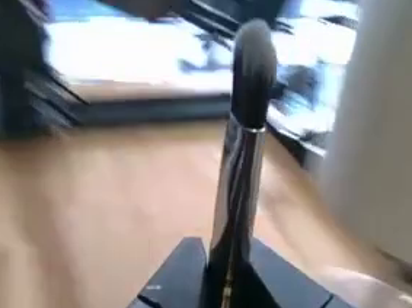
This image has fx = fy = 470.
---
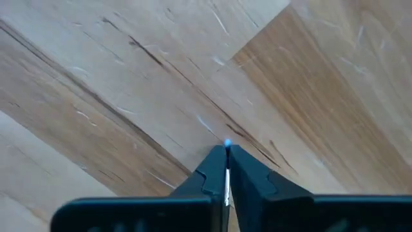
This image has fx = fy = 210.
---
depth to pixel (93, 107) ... 3.4 in
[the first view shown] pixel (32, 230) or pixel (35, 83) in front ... pixel (32, 230)
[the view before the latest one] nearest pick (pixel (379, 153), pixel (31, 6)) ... pixel (379, 153)
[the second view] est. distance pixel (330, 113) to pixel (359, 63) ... 0.8 in
